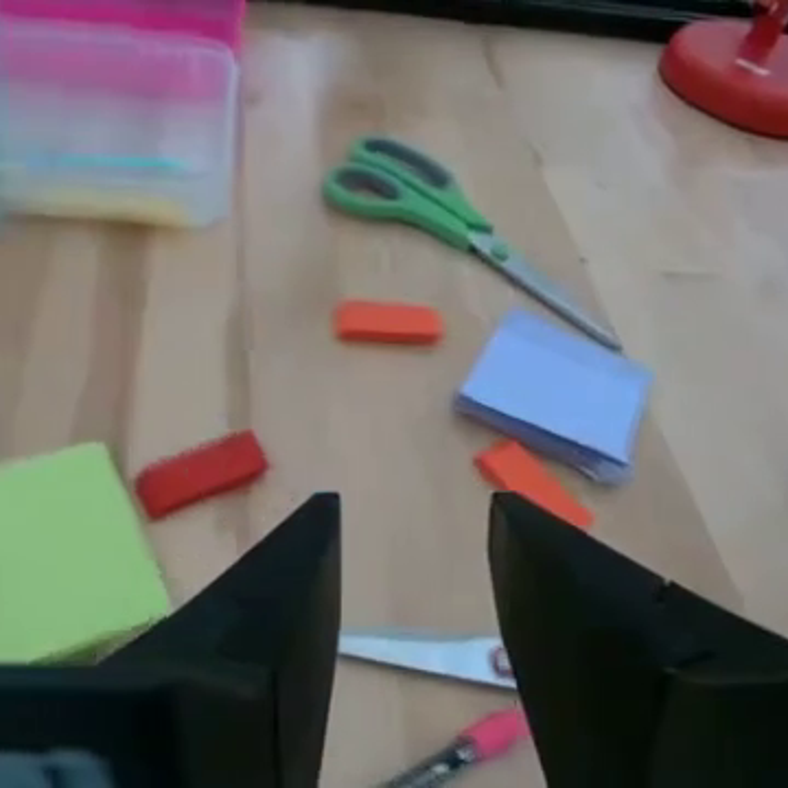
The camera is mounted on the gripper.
Were the red block at (213, 469) dragged directly away from the gripper, would it drift right or left in this view?
A. left
B. right

A.

Which side of the orange block at (368, 320) would I tap, left or right as seen in the image, to move it farther from the red block at (213, 469)?
A. right
B. left

B.

